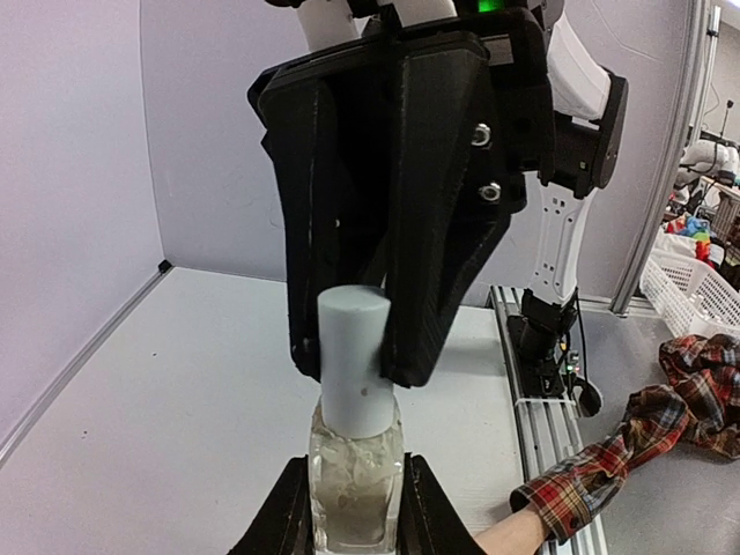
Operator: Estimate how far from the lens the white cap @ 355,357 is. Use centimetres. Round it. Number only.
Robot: 8
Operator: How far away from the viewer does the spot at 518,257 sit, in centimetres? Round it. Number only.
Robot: 74
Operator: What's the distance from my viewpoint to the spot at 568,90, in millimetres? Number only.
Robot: 285
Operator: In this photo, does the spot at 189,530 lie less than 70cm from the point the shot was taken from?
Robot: Yes.
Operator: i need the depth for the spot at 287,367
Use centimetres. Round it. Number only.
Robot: 60
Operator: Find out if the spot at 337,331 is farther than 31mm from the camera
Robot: Yes.
